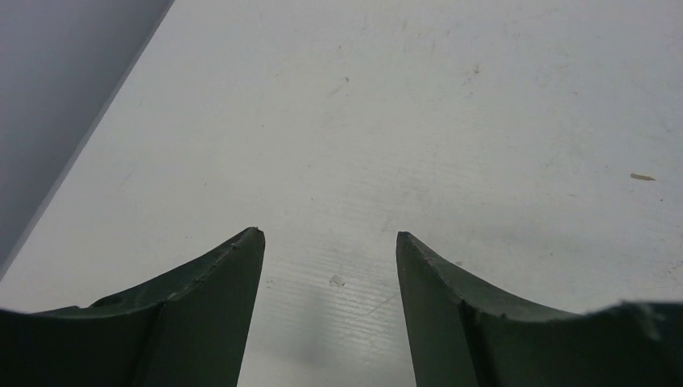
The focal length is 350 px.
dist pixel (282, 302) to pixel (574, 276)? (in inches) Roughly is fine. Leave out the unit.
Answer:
7
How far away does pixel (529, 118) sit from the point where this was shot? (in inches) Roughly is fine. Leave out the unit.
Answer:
9
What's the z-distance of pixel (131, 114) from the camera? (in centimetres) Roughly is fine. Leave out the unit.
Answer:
29
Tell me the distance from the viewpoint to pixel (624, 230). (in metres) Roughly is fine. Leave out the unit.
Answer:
0.20
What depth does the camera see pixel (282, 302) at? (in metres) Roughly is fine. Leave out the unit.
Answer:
0.21
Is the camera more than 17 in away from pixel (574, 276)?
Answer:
nope
